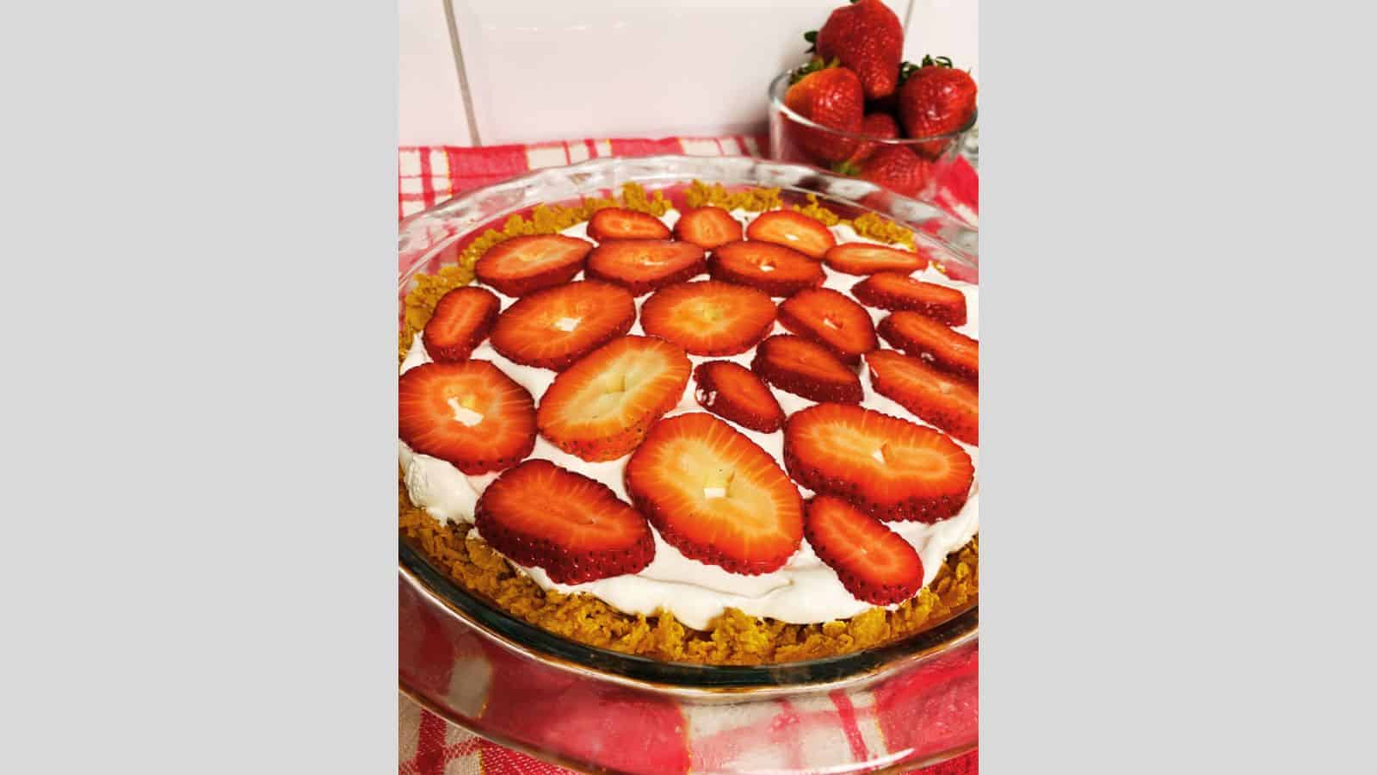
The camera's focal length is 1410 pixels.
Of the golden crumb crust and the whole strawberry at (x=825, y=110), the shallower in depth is the golden crumb crust.
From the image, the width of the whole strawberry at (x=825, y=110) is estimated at 3.5 cm.
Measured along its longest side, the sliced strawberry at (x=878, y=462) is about 6.7 cm.
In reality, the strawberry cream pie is 20.3 cm wide.
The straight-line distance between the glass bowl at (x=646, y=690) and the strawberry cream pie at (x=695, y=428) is 9.4 cm.
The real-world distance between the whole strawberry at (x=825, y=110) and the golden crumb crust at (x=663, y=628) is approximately 28.8 cm.
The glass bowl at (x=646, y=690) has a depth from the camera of 43.6 cm.
